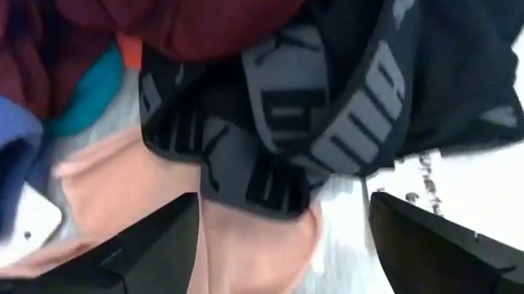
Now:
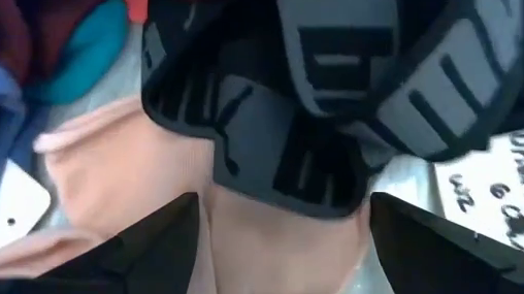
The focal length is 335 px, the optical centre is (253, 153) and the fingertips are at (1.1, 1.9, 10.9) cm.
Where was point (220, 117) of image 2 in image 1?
[205, 148]
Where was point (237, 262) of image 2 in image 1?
[219, 259]
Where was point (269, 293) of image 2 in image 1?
[244, 281]
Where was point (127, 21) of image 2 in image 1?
[122, 67]
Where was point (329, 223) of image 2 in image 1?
[286, 225]
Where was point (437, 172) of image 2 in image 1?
[367, 184]
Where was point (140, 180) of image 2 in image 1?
[140, 197]
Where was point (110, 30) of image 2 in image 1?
[110, 75]
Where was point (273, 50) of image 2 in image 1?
[244, 100]
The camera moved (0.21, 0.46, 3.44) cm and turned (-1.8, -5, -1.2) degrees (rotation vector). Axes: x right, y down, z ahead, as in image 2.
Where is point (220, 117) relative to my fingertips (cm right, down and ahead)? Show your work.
Match in image 1: (205, 148)
Lens distortion: small
Corrected for the turn = (205, 148) rotated by (1.8, 5, 1.2) degrees = (235, 137)
Disparity in y = 137 − 117 = 20 px
Pixels from centre = 137 − 153 = -16 px
Depth = (focal length × move down − pixels from centre × move ahead) / disparity = (335 × 0.46 − (-16) × 3.44) / 20 = (154.1 − (-55.04)) / 20 = 209.14 / 20 = 10.5 cm
Right of the camera = (x − centre x) × depth / focal length = (220 − 253) × 10.5 / 335 = -1.0 cm
Down from the camera = (y − centre y) × depth / focal length = (117 − 153) × 10.5 / 335 = -1.1 cm
Offset = (right, down, depth) − fingertips = (-1.0, -1.1, 10.5) − (1.1, 1.9, 10.9) = (-2.1, -3.0, -0.4) cm
Between the fingers? no
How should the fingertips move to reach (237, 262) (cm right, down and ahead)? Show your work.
Match in image 1: (219, 259)
Lens distortion: small
Corrected for the turn = (219, 259) rotated by (1.8, 5, 1.2) degrees = (246, 247)
Disparity in y = 247 − 262 = -15 px
Pixels from centre = 247 − 153 = 94 px
Depth = (focal length × move down − pixels from centre × move ahead) / disparity = (335 × 0.46 − 94 × 3.44) / (-15) = (154.1 − 323.36) / (-15) = -169.26 / (-15) = 11.3 cm
Right of the camera = (x − centre x) × depth / focal length = (237 − 253) × 11.3 / 335 = -0.5 cm
Down from the camera = (y − centre y) × depth / focal length = (262 − 153) × 11.3 / 335 = 3.7 cm
Offset = (right, down, depth) − fingertips = (-0.5, 3.7, 11.3) − (1.1, 1.9, 10.9) = (-1.6, 1.8, 0.4) cm
Between the fingers? no
